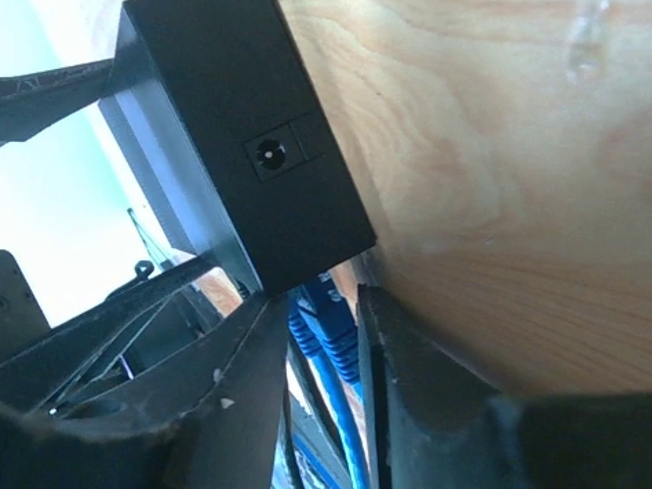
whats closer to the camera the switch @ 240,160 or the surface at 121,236 The switch @ 240,160.
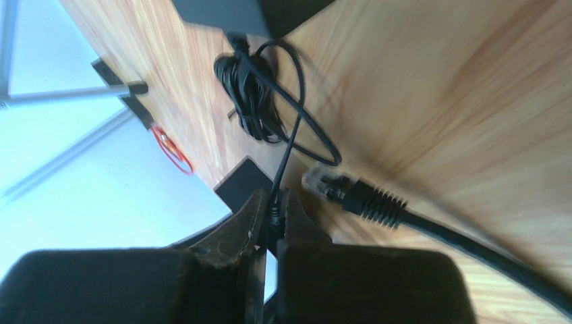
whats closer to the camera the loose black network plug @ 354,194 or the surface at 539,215 The surface at 539,215.
